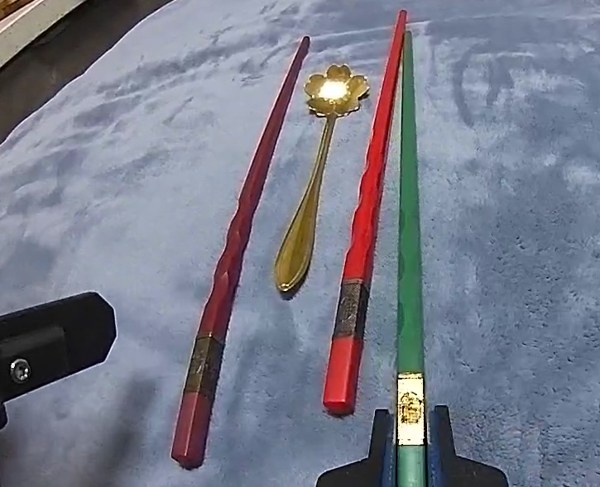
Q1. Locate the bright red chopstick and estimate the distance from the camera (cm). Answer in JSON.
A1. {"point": [365, 224], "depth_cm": 16.6}

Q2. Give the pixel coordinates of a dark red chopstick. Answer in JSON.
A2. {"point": [240, 249]}

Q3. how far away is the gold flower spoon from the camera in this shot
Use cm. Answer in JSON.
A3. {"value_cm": 19.6}

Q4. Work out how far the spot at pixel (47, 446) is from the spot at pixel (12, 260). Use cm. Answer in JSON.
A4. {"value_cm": 11.4}

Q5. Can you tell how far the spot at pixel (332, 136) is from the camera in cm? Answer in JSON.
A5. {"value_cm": 21.4}

